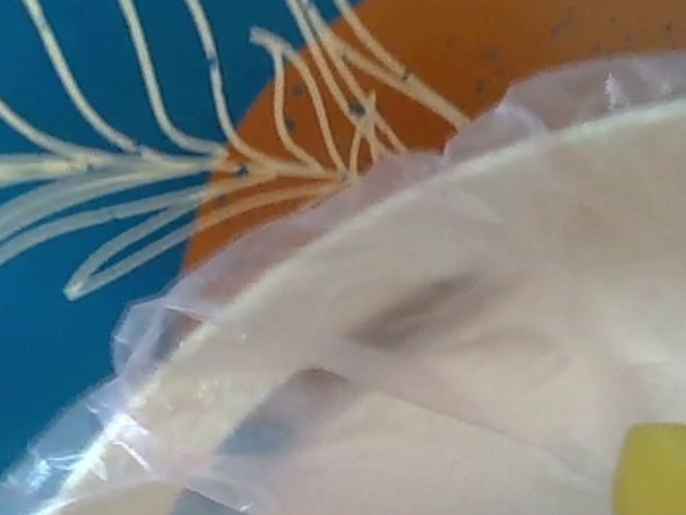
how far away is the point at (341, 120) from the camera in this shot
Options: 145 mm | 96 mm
145 mm

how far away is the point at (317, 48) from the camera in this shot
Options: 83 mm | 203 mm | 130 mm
130 mm

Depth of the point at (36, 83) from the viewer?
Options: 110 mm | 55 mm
110 mm

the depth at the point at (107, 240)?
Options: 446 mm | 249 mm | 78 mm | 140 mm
140 mm

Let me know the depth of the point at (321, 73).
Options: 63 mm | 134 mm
134 mm

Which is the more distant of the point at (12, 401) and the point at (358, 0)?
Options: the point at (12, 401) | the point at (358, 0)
the point at (12, 401)

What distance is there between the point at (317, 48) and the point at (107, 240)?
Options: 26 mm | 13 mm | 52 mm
52 mm

